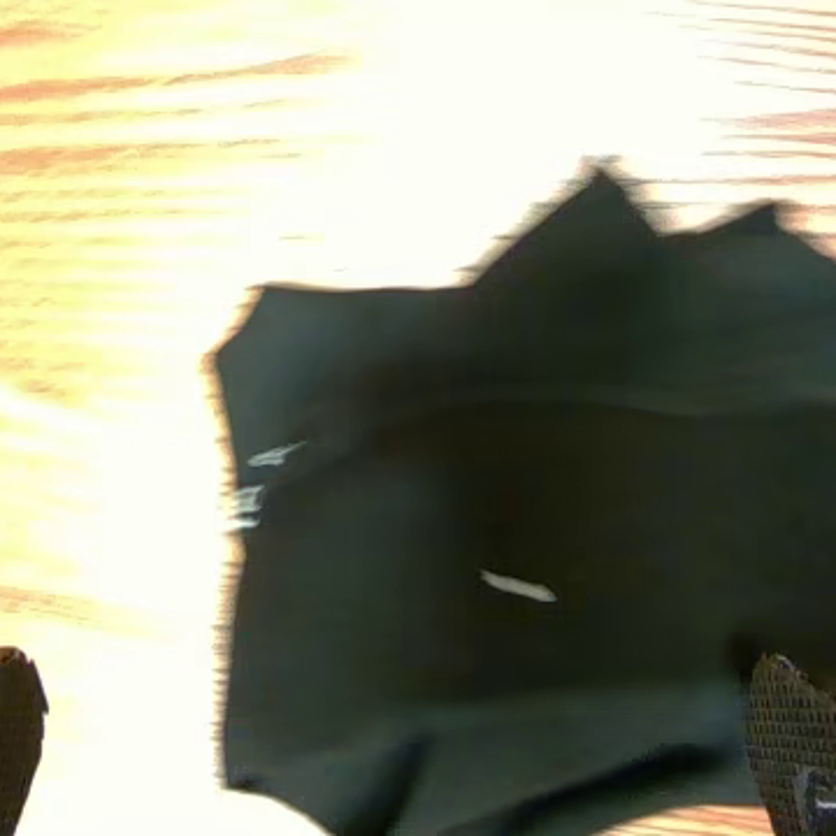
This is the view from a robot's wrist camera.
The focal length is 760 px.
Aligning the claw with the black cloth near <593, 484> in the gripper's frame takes 0.059 meters right and 0.041 meters down.
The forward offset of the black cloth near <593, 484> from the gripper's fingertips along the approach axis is 0.124 meters.
